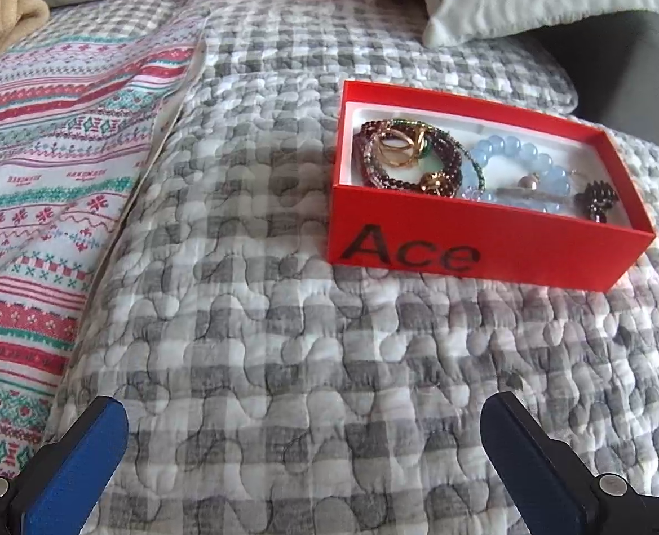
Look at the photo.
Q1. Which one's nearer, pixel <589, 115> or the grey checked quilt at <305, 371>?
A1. the grey checked quilt at <305, 371>

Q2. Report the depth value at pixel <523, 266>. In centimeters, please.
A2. 20.9 cm

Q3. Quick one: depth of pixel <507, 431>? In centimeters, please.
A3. 9.3 cm

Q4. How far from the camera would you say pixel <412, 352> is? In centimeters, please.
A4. 19.5 cm

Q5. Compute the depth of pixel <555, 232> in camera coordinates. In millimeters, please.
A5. 184 mm

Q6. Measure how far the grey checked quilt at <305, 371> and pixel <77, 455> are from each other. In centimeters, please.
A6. 11.9 cm

